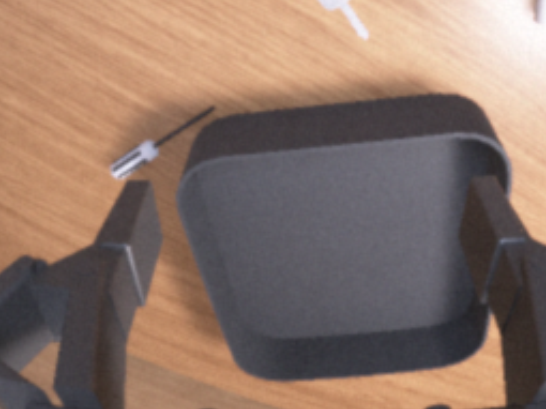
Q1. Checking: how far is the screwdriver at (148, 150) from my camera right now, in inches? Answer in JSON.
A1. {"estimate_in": 16.9}

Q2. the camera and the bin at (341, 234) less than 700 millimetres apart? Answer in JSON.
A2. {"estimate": true}

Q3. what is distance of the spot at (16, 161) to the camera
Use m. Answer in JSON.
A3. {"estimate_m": 0.467}

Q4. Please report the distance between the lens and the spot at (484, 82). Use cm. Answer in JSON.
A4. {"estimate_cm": 38.7}

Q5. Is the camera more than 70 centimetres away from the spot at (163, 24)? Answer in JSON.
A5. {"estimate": false}

